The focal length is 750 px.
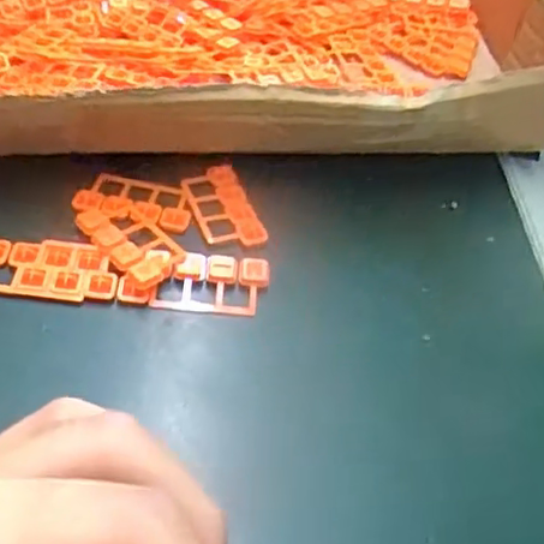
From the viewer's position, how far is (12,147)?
0.340 m

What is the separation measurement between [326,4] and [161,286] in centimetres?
24.0

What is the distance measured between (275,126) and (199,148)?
0.129 ft

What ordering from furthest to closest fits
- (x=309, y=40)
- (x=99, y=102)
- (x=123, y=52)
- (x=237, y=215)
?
(x=309, y=40) > (x=123, y=52) > (x=237, y=215) > (x=99, y=102)

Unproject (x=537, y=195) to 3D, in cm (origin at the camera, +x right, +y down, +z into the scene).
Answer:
(13.6, -4.0, 39.1)

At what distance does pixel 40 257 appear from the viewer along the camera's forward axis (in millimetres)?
315

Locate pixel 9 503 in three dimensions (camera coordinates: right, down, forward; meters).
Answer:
(-0.050, 0.044, 0.140)

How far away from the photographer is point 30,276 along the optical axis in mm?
307

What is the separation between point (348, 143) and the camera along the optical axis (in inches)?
14.37

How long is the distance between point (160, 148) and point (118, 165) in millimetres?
32

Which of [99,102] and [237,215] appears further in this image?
[237,215]

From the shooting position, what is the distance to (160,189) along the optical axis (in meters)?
0.357

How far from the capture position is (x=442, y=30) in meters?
0.465

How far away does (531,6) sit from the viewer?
406mm

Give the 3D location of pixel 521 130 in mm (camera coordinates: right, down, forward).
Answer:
(125, -71, 381)

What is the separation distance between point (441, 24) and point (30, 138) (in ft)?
0.889

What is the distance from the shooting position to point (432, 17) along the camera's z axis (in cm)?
47.2

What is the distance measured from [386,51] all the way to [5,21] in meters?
0.226

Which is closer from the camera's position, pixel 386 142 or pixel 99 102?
pixel 99 102

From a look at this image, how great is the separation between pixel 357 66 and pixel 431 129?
0.093 m

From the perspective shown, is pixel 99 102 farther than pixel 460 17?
No

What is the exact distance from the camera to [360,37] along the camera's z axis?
1.489 ft

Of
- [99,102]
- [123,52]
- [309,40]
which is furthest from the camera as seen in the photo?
[309,40]
